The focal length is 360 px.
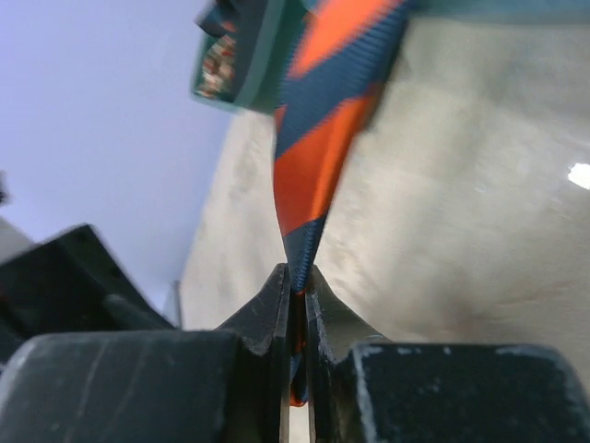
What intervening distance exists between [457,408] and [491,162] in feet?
0.480

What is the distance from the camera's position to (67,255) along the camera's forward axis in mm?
231

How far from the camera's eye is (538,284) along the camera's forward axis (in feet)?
0.418

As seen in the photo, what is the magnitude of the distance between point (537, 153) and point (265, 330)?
12.3 centimetres

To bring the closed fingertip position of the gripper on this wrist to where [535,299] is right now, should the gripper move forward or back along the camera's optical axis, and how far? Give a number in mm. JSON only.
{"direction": "back", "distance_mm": 22}

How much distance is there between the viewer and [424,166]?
18.6 cm

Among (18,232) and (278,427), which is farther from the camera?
(18,232)

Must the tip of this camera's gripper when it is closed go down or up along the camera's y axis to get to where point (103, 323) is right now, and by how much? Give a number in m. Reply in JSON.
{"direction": "down", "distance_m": 0.047}

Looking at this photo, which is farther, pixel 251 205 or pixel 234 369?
pixel 251 205

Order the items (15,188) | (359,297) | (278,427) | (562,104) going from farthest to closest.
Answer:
(15,188) → (359,297) → (562,104) → (278,427)

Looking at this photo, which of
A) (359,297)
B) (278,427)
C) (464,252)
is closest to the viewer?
(278,427)

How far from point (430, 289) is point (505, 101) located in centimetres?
8.7

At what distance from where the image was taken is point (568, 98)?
0.425ft

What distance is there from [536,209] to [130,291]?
0.742 feet

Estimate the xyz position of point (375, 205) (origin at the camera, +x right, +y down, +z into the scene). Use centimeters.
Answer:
(4.3, -1.3, 21.5)

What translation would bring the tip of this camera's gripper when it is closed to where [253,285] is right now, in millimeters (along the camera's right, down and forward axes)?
(-48, 40, 213)

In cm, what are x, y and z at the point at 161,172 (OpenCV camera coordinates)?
(-22.5, -8.8, 57.9)

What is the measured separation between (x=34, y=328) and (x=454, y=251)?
0.788 feet

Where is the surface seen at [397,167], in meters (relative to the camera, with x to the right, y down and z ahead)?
(0.054, -0.033, 0.204)

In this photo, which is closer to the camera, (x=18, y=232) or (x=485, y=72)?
(x=485, y=72)

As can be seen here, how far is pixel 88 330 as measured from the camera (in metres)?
0.236

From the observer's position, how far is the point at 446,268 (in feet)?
0.535

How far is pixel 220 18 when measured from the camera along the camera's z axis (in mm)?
313

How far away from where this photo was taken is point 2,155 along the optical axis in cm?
50.2

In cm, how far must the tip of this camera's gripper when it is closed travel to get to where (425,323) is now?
6.7

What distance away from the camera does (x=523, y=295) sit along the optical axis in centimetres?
13.1
